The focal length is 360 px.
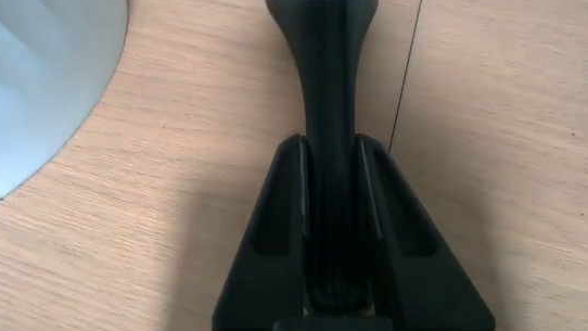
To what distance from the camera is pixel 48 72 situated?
12.5 cm

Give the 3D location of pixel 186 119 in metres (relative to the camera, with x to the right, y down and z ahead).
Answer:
(-0.046, -0.019, 0.150)

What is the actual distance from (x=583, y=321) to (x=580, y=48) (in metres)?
0.12

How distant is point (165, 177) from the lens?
0.470ft

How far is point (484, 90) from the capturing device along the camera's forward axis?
149 millimetres

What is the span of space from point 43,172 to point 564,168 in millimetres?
208

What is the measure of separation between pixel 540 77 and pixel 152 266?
7.00 inches

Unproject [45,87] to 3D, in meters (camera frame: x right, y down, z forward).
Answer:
(-0.088, -0.028, 0.126)

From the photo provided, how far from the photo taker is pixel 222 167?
0.14 metres

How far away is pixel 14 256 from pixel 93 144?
5.0 cm

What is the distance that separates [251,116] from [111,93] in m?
0.06

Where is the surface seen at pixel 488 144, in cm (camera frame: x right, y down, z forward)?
(8.0, -0.8, 14.1)

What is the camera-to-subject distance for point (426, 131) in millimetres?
143

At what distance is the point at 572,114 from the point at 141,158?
0.18 m

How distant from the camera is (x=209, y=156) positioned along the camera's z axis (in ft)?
0.48

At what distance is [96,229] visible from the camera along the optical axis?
13.7 cm

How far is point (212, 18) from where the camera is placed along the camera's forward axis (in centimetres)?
16.2

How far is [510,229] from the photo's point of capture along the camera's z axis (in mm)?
128
